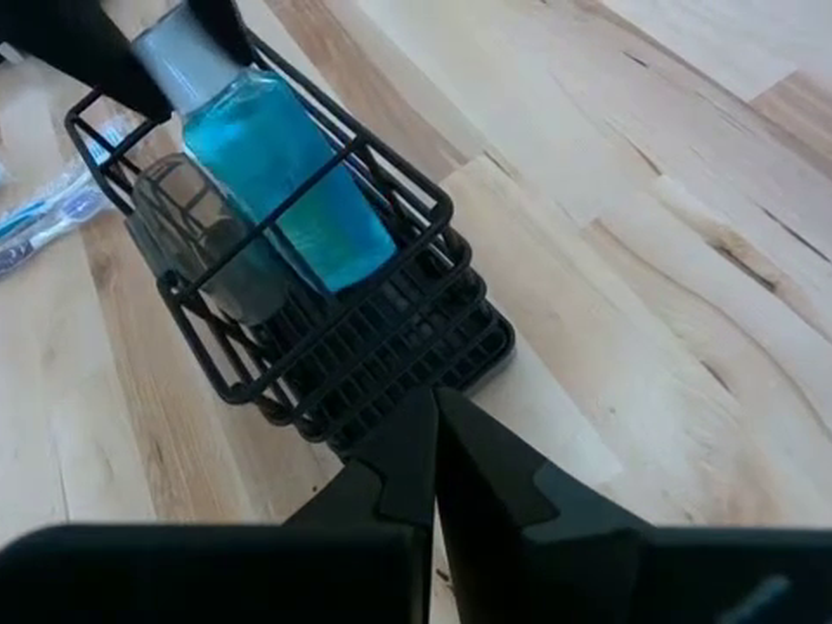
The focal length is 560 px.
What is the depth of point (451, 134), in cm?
27.6
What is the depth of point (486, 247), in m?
0.244
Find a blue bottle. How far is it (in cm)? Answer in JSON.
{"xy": [253, 139], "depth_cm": 14.8}
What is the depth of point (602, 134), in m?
0.247
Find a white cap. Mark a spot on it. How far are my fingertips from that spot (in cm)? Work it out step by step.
Where the fingertips would meet: at (434, 410), depth ≈ 10.9 cm
White cap: at (189, 63), depth ≈ 13.5 cm
Ahead = object depth - fingertip depth = 13.5 - 10.9 = 2.6 cm
Right of the fingertips ≈ -5.6 cm
Down from the fingertips ≈ -7.9 cm
Straight-line distance = √(ahead² + right² + down²) = √(2.6² + (-5.6)² + (-7.9)²) = 10.0 cm
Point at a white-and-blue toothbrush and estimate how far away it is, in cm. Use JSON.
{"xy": [26, 215], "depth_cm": 35.8}
